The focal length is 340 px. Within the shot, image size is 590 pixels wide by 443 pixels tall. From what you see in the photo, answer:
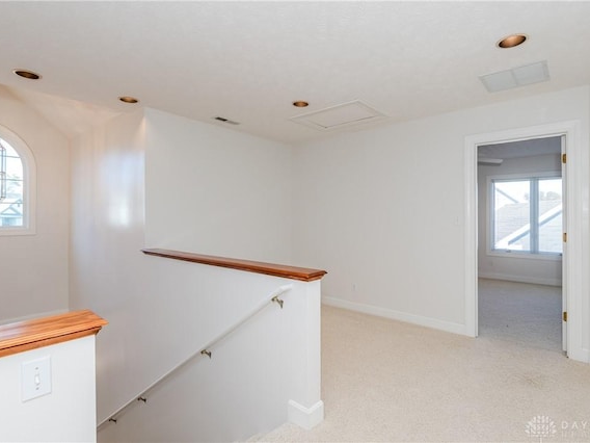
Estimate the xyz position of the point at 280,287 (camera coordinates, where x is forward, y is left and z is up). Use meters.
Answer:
(2.18, 0.09, -0.43)

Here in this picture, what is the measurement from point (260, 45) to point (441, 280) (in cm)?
301

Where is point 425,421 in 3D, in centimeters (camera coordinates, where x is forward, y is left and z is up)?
(208, -82, -126)

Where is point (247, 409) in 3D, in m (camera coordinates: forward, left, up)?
(2.48, 0.34, -1.38)

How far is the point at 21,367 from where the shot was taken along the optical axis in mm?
1148

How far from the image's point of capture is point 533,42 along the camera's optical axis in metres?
2.13

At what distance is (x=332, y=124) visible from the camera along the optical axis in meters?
4.08

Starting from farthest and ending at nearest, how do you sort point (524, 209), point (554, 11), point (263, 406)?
point (524, 209) → point (263, 406) → point (554, 11)

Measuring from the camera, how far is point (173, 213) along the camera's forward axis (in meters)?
3.88

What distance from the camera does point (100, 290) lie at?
15.3 feet

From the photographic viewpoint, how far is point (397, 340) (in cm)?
341

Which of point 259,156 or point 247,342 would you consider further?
point 259,156

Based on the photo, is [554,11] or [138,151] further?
[138,151]

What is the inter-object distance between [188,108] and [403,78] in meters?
2.21

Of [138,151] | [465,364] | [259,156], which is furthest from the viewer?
[259,156]

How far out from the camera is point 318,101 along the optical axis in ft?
10.8

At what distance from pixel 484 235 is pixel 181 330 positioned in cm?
634

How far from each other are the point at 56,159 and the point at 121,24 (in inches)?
180

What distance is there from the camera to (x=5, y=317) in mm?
5259

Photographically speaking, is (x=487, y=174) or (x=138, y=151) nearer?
(x=138, y=151)

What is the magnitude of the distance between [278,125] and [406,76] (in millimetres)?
1844

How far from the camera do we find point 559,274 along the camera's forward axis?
5964 mm

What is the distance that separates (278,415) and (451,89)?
2.98 metres
